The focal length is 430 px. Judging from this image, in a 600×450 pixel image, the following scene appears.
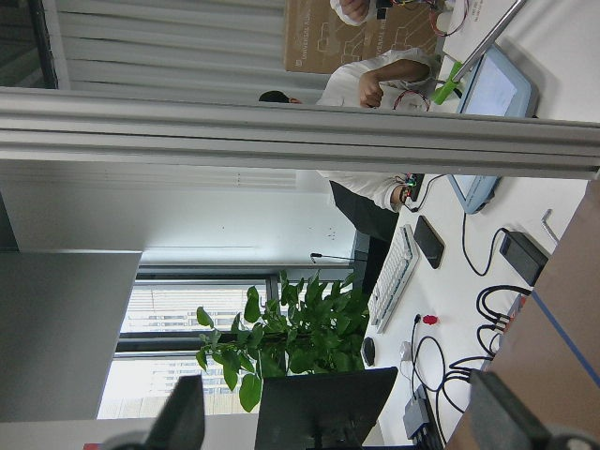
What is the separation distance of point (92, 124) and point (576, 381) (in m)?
0.65

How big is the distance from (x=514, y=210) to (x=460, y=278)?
9.55 inches

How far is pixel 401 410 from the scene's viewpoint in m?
1.31

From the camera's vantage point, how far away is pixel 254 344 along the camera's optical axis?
2927 mm

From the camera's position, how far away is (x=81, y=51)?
3.02 meters

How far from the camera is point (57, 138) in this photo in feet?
1.33

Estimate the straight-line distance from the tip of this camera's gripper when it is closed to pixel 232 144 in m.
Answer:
0.31

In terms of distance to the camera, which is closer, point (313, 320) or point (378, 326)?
point (378, 326)

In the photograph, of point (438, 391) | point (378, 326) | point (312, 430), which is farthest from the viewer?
point (378, 326)

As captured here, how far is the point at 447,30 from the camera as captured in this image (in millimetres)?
1101

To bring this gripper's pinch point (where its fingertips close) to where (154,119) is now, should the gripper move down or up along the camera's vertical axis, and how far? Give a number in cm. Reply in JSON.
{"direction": "up", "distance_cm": 15.8}

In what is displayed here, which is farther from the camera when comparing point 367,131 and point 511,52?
point 511,52

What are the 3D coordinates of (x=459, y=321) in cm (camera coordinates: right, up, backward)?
(35.4, -22.6, -99.3)

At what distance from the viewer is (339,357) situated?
286.7 cm

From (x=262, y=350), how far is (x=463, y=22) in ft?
8.13

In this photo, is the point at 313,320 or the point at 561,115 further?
the point at 313,320

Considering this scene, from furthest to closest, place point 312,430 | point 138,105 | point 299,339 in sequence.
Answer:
1. point 299,339
2. point 312,430
3. point 138,105

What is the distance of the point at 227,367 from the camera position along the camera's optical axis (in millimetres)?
2934

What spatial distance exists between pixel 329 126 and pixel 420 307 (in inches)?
35.02

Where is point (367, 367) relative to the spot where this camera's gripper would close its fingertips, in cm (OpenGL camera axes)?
(22.4, -48.2, -146.6)

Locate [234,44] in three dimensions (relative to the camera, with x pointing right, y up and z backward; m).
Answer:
(-0.496, 1.253, -3.053)

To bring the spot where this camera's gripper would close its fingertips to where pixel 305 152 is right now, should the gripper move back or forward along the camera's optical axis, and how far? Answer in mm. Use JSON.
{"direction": "forward", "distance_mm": 282}

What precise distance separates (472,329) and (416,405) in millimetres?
348

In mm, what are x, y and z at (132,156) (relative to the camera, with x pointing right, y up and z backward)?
(-169, 65, -424)

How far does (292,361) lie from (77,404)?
1.38 m

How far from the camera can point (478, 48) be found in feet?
2.76

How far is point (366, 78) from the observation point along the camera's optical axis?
1.34 meters
